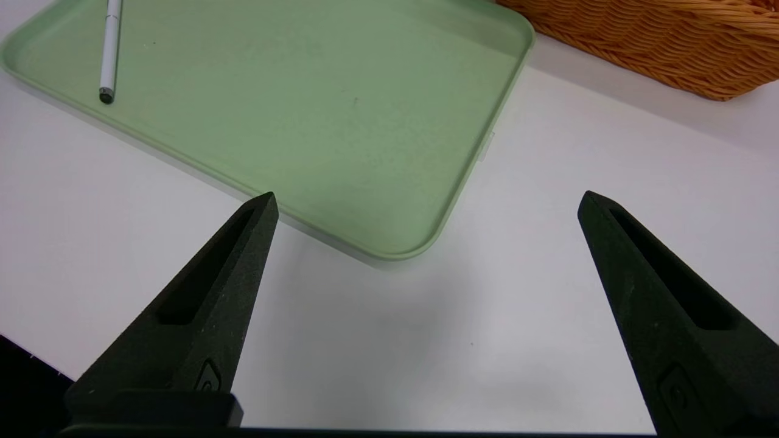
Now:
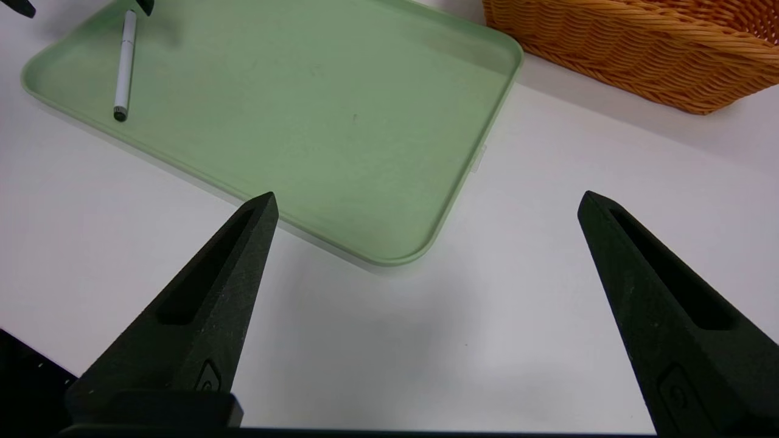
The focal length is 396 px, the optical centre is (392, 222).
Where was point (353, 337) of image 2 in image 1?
[354, 335]
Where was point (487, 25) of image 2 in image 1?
[497, 2]
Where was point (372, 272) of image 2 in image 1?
[374, 267]
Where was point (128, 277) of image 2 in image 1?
[117, 270]
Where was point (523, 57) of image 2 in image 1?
[535, 37]
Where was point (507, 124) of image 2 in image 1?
[516, 109]
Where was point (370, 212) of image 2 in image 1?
[371, 203]
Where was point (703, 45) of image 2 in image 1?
[731, 25]
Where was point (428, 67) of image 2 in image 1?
[434, 47]
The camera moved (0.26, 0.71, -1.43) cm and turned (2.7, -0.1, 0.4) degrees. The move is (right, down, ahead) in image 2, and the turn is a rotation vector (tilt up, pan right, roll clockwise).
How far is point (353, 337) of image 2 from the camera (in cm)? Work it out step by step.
Same point in image 1: (354, 335)
Lens distortion: small
Without the rotation = (354, 335) rotated by (-2.7, 0.1, -0.4) degrees = (355, 356)
Shift in y = 356 - 337 = 19 px
Pixels from centre = 356 - 222 = 134 px
Depth = (focal length * move down - pixels from centre * move ahead) / shift = (396 * 0.71 - 134 * (-1.43)) / 19 = (281.16 - (-191.62)) / 19 = 472.78 / 19 = 24.9 cm
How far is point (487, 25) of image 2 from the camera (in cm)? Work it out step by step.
Same point in image 1: (497, 2)
Lens distortion: small
Without the rotation = (497, 2) rotated by (-2.7, 0.1, -0.4) degrees = (494, 25)
Shift in x = 494 - 487 = 7 px, too small to triangulate
Estimated depth: about 38.5 cm
